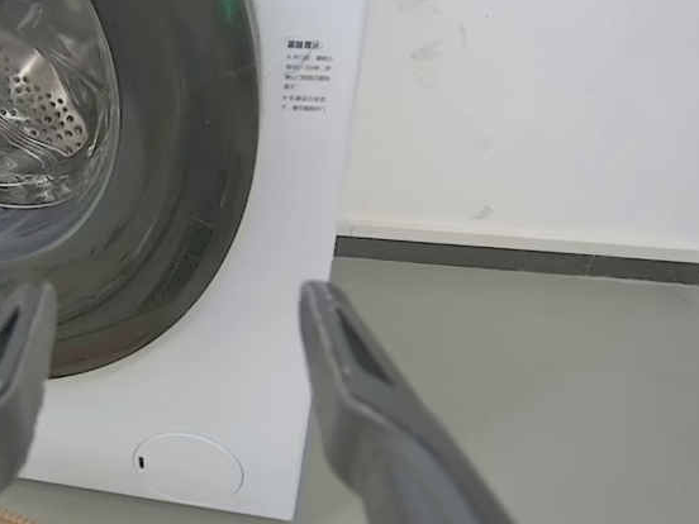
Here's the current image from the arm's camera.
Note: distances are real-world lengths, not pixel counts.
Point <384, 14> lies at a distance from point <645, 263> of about 0.633 m.
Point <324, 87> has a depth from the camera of 0.425 m.
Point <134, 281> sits 0.442 m from the camera.
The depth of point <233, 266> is 0.495 m.
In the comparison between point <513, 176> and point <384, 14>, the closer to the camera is point <384, 14>.
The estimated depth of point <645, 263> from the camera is 1.242 m.
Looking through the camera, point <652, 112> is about 1.100 m away.
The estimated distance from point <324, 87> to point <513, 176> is 0.763 m.
